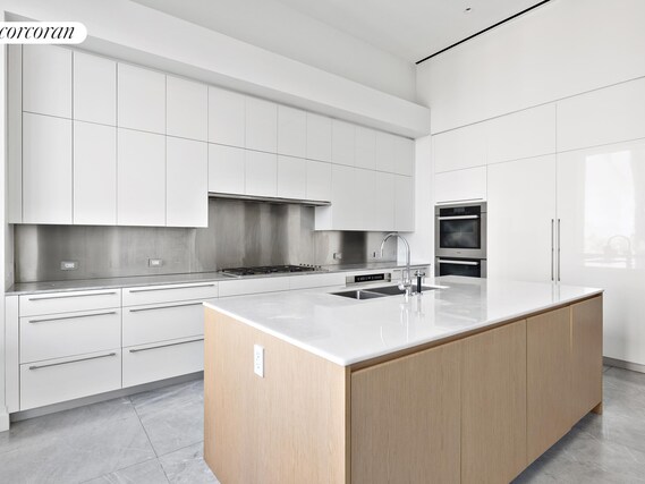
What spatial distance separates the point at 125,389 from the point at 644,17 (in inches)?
201

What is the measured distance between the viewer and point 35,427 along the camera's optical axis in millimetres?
2337

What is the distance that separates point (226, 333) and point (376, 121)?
3485 millimetres

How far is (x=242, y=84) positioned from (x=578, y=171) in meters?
3.23

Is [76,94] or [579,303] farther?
[76,94]

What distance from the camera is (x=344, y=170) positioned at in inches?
173

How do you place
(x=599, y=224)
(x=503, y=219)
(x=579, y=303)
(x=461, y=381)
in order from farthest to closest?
(x=503, y=219) → (x=599, y=224) → (x=579, y=303) → (x=461, y=381)

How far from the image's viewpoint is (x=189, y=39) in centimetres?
299

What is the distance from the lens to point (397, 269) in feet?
14.7

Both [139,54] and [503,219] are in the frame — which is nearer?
[139,54]

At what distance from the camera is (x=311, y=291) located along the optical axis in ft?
7.23

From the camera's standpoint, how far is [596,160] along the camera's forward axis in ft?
11.2

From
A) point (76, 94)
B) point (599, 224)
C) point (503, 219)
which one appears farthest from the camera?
point (503, 219)

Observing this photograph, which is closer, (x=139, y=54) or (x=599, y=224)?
(x=139, y=54)

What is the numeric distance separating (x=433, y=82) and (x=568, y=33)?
160 centimetres

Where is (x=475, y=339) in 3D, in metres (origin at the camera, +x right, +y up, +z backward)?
(0.60, -0.38, -1.47)

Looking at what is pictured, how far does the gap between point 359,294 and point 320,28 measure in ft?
10.9

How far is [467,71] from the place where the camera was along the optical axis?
4.54 metres

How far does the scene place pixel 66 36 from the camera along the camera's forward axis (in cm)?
257

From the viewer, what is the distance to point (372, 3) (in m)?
3.88

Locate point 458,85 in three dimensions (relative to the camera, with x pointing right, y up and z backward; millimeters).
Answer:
(1672, 1922, -4631)

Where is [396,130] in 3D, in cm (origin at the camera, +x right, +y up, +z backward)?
(93, 141, -478)

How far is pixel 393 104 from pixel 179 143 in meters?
2.58
